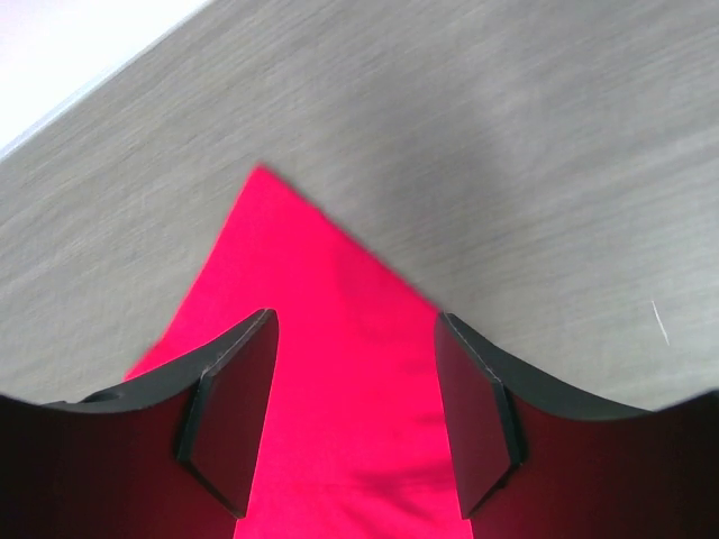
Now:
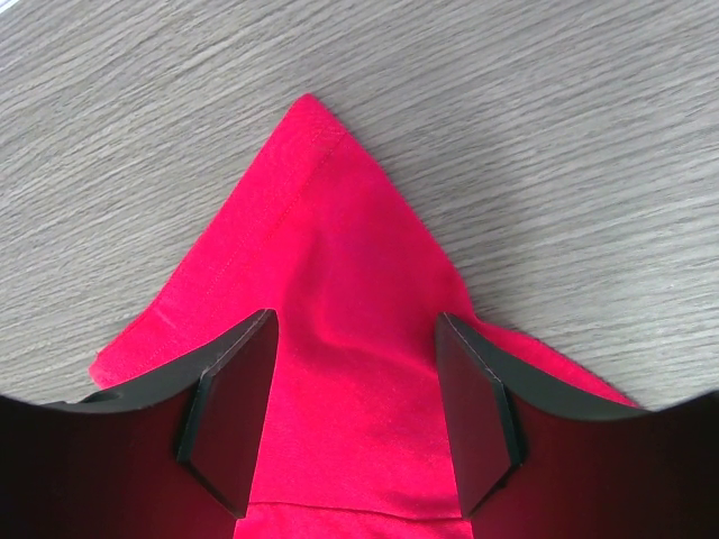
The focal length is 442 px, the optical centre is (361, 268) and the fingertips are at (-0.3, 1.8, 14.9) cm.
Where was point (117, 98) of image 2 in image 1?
[135, 177]
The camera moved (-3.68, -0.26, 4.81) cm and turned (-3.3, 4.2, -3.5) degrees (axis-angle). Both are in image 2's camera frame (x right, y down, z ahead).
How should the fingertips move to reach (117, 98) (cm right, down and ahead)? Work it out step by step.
Same point in image 1: (135, 177)
Lens distortion: small
Corrected for the turn = (135, 177) rotated by (3.3, -4.2, 3.5) degrees = (96, 130)
Parallax in y = 130 - 98 = 32 px
Pixels from centre = 130 - 268 = -138 px
Depth = (focal length * move down - pixels from centre * move ahead) / parallax = (442 * (-0.26) - (-138) * 4.81) / 32 = (-114.92 - (-663.78)) / 32 = 548.86 / 32 = 17.2 cm
Right of the camera = (x - centre x) * depth / focal length = (117 - 361) * 17.2 / 442 = -9.5 cm
Down from the camera = (y - centre y) * depth / focal length = (98 - 268) * 17.2 / 442 = -6.6 cm
Offset = (right, down, depth) - fingertips = (-9.5, -6.6, 17.2) - (-0.3, 1.8, 14.9) = (-9.2, -8.4, 2.3) cm
If I closed now, would that point be between the fingertips? no
